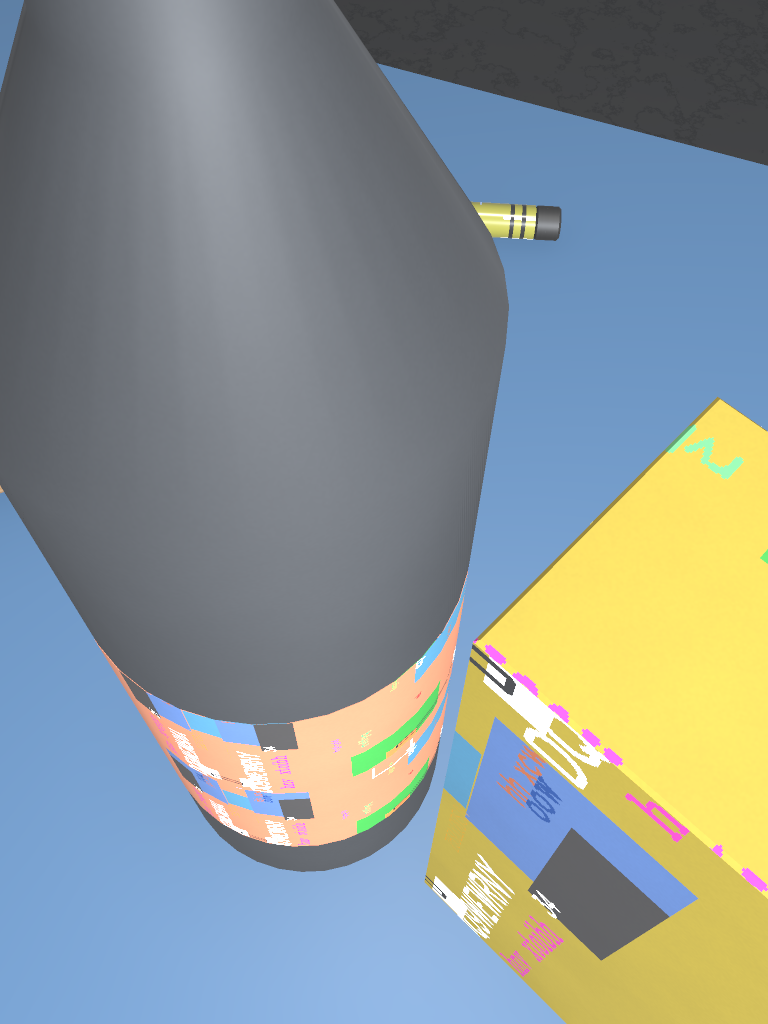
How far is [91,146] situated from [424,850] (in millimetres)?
283

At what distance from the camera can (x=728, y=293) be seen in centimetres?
46.8

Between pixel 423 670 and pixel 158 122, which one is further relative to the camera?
pixel 423 670

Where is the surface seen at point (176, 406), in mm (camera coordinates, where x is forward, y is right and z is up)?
(132, -26, 13)

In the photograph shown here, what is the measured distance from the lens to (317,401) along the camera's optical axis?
13.5 centimetres

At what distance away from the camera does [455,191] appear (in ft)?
0.507

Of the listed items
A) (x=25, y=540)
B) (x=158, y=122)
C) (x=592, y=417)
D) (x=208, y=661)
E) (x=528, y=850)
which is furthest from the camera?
(x=592, y=417)

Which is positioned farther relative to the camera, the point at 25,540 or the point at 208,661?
the point at 25,540

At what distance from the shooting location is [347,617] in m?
0.175

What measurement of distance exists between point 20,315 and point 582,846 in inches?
5.24

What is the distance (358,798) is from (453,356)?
0.537 feet

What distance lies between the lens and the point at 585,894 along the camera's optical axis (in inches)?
8.37

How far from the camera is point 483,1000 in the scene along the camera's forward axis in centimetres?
32.8

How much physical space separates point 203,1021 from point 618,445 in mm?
260

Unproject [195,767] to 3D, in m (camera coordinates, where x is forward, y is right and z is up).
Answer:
(0.258, -0.046, -0.063)

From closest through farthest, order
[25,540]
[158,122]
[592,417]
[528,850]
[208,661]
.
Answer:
1. [158,122]
2. [208,661]
3. [528,850]
4. [25,540]
5. [592,417]

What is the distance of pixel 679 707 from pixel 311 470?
0.220 ft

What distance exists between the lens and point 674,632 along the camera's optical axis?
16.5cm

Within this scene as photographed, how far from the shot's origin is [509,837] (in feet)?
0.744

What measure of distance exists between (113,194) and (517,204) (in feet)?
1.253

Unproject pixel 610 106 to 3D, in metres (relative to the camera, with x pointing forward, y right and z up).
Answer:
(1.513, 0.326, 0.583)

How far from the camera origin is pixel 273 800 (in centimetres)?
26.4

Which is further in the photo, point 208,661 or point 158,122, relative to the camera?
point 208,661
